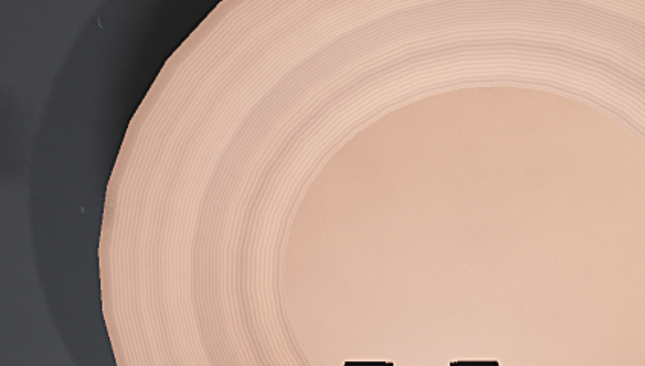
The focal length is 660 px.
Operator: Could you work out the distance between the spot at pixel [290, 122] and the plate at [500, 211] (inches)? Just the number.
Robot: 2.7
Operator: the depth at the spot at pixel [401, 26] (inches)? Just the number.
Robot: 7.0
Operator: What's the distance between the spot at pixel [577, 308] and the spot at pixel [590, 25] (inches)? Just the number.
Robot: 3.7
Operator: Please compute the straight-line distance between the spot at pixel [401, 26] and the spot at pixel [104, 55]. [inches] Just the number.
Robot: 3.4
